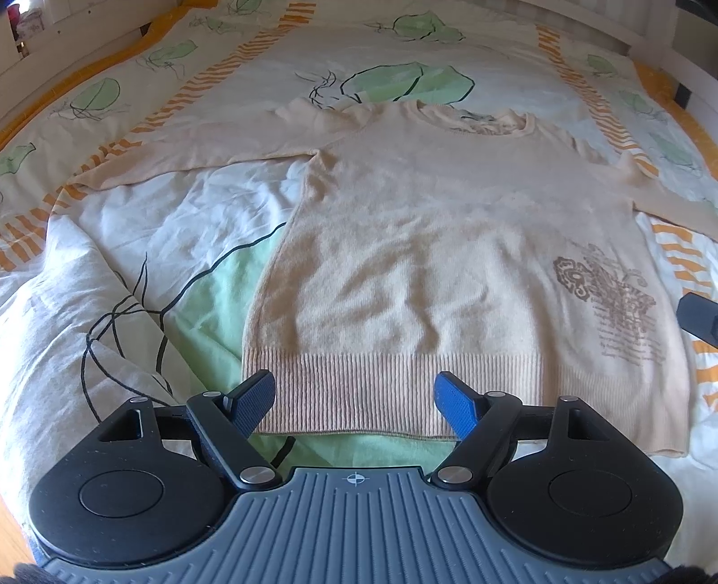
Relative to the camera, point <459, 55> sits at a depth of 591 mm.
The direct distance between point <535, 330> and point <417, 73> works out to 542 mm.
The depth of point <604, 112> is 481 mm.
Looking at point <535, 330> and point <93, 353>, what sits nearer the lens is point <93, 353>.
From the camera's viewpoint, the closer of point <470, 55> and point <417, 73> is point <417, 73>.
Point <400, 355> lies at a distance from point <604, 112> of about 724 mm.
